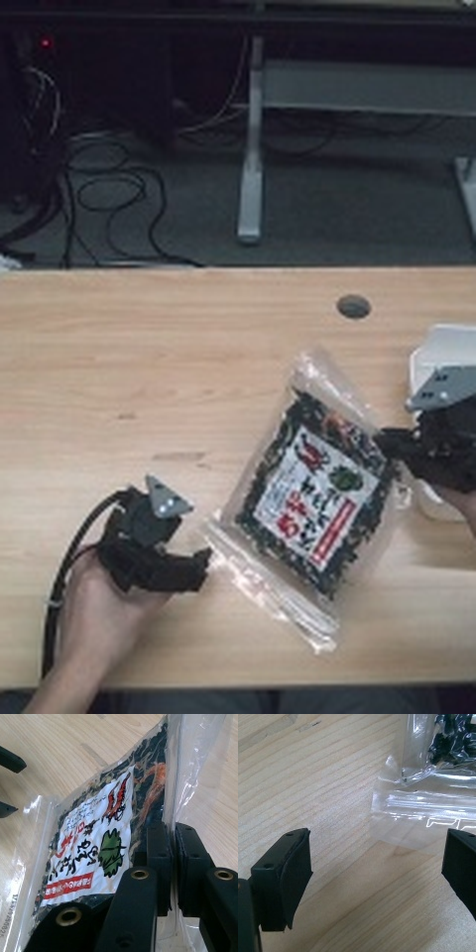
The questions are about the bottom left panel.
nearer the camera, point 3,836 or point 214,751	Point 3,836
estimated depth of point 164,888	79 mm
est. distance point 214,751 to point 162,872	321 mm
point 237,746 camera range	331 mm
